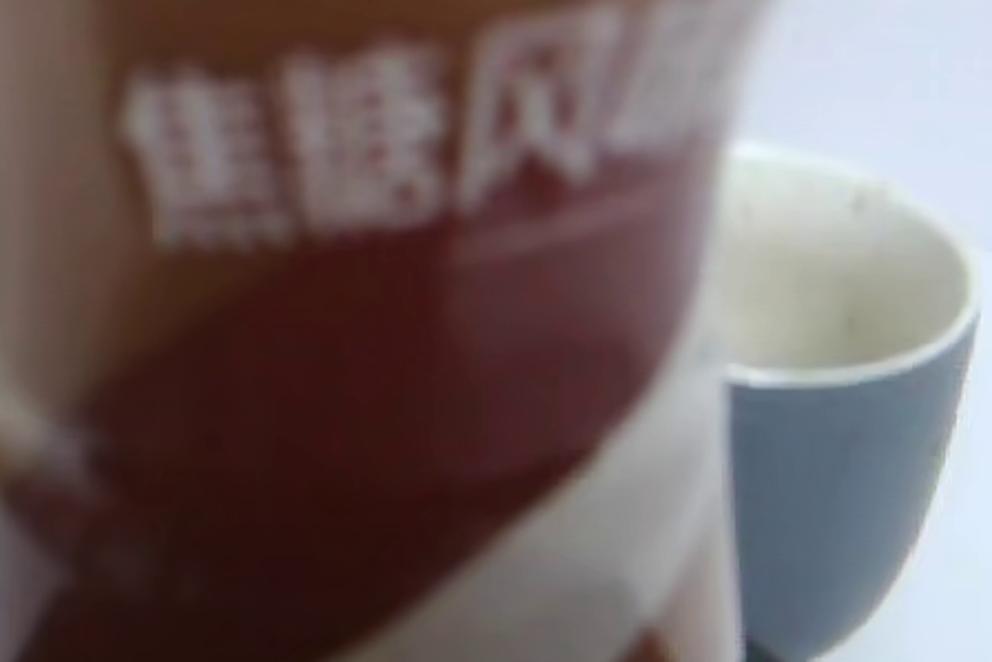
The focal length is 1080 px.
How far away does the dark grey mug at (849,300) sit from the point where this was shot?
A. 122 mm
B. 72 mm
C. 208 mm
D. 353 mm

C

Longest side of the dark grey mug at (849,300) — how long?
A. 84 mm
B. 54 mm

A

